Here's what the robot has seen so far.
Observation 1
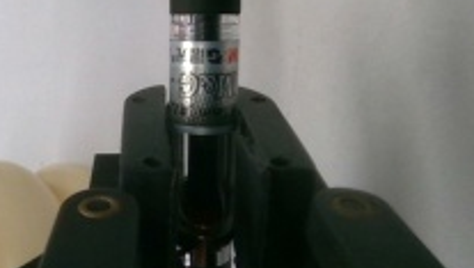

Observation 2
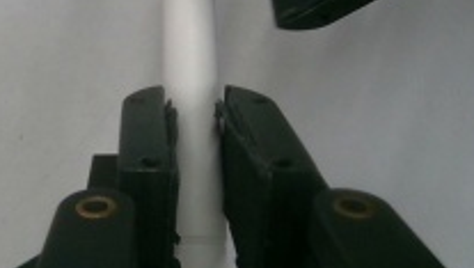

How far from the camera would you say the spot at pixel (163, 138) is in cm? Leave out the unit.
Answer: 8.1
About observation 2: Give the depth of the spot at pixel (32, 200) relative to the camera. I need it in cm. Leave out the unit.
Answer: 15.6
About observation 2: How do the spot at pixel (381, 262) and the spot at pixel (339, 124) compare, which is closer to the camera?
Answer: spot at pixel (381, 262)
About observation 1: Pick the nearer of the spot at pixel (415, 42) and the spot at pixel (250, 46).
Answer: spot at pixel (415, 42)
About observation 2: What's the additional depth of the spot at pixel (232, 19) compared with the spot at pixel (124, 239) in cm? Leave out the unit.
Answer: 12.3
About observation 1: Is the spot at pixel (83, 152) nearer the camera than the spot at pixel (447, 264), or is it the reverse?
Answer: spot at pixel (447, 264)
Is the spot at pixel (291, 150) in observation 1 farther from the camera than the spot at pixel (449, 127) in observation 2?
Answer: no
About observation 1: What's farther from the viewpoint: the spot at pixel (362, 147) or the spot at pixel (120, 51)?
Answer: spot at pixel (120, 51)
